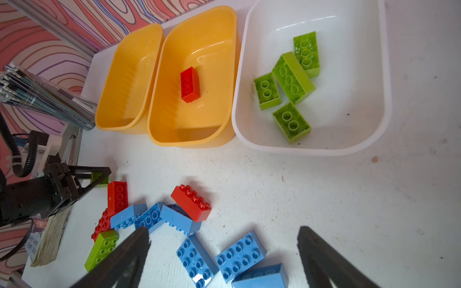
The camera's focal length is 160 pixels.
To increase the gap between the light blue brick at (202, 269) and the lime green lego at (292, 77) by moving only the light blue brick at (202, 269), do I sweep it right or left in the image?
left

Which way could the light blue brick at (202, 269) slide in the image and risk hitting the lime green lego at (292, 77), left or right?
right

